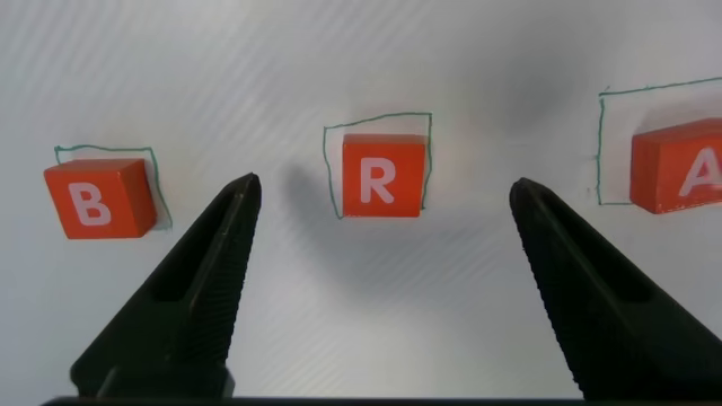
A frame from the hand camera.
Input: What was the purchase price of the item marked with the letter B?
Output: Cannot be determined from the photo.
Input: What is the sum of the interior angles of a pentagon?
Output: The interior angles of a pentagon sum to 540 degrees.
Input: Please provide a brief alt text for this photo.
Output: Three lettered red-orange blocks rest on a white surface with hand-drawn green outlines, viewed between two black gripper fingers.
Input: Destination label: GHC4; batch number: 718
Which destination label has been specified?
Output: The specified destination label is GHC4.
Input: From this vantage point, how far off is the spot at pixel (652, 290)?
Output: 0.078 metres
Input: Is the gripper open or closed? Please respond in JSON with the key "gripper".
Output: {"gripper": "open"}
